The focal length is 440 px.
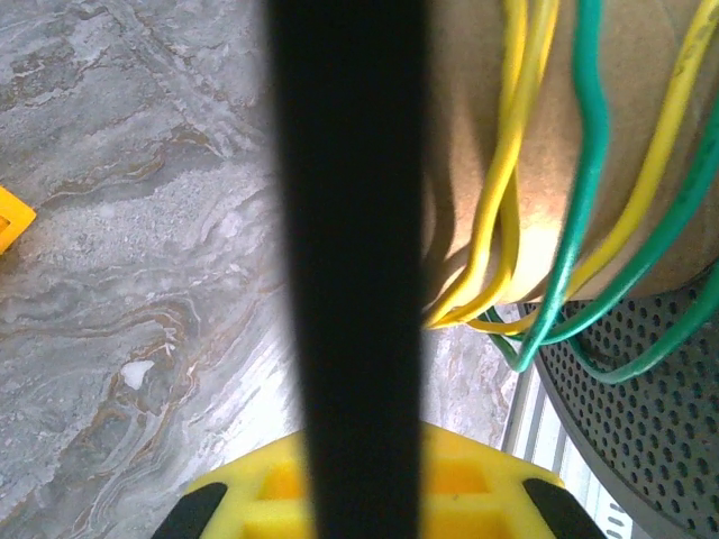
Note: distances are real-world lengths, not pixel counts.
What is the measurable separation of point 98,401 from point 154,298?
80 millimetres

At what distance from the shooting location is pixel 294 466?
0.233 ft

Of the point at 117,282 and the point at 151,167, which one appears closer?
the point at 117,282

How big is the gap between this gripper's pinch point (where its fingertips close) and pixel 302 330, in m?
0.27

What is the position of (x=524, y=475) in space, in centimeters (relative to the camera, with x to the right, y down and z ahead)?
(2.3, 3.0, 6.4)

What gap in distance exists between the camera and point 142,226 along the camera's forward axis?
1.131 feet

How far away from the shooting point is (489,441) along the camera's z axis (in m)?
0.38

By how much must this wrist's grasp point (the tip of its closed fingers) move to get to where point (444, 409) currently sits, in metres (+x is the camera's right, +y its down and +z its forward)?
(0.066, 0.083, 0.279)

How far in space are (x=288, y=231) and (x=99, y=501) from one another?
0.23m

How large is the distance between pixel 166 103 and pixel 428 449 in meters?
0.40

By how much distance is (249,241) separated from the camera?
0.37 metres

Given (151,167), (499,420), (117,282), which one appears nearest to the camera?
(117,282)

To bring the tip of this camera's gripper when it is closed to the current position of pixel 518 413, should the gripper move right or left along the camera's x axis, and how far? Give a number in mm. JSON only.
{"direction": "right", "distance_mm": 135}

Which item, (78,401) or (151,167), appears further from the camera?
(151,167)

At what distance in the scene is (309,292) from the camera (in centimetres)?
36.8

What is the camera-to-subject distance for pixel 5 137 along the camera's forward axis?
33.5cm

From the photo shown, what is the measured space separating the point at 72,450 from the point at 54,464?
0.039ft

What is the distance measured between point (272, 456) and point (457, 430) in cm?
33.0

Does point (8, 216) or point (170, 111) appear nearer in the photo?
point (8, 216)

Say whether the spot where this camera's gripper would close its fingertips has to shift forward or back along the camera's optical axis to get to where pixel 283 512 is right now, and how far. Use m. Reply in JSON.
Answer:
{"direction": "back", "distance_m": 0.035}

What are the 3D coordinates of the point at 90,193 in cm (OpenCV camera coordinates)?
(-21.4, -6.0, 34.1)

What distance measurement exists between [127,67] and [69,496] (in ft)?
1.11

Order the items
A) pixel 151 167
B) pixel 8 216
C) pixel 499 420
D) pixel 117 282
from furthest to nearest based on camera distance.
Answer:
pixel 499 420 → pixel 151 167 → pixel 117 282 → pixel 8 216

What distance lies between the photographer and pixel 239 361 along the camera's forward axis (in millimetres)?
337

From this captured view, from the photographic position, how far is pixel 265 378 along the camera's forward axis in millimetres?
339

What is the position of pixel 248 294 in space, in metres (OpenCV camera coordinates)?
(-0.093, 0.020, 0.353)

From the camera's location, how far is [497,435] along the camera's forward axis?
37.9cm
